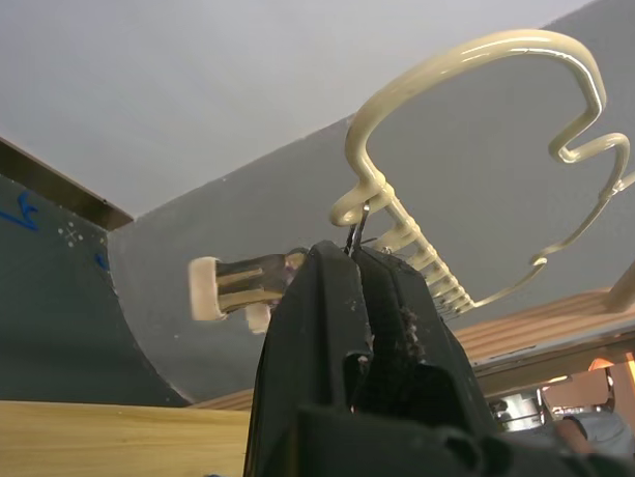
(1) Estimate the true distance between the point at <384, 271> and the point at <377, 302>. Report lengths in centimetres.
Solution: approx. 0.8 centimetres
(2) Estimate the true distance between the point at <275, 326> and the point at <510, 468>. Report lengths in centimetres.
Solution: approx. 4.1 centimetres
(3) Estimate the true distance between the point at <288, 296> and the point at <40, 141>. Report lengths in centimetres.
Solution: approx. 93.7 centimetres
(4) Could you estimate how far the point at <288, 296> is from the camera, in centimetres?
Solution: approx. 7.6 centimetres
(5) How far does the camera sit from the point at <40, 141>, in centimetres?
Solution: approx. 80.8 centimetres
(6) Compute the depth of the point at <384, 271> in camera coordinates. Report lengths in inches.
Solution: approx. 3.2 inches
